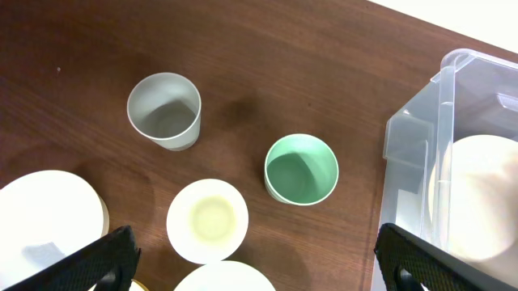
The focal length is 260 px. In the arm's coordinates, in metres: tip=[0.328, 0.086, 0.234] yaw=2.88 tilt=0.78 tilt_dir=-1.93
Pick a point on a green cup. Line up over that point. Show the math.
Green cup: pixel (301, 165)
Going straight down, the gripper lands at: (240, 235)
Gap right in the image ≈ 0.080 m
Gap up in the image ≈ 0.090 m
Image right, in the arm's axes = (cos(yaw), sin(yaw)) = (cos(2.88), sin(2.88)) = (-0.966, 0.259)
Image up, in the arm's axes = (-sin(yaw), cos(yaw)) = (-0.259, -0.966)
Move = gap right · image right + gap up · image up = 0.080 · (-0.966, 0.259) + 0.090 · (-0.259, -0.966) = (-0.101, -0.066) m
Target = tip + move = (0.328, 0.086) + (-0.101, -0.066) = (0.227, 0.020) m
Distance to move = √((-0.101)² + (-0.066)²) = 0.121 m
Lined up before moving (within 0.02 m)? 0.121 ≥ 0.02, so no
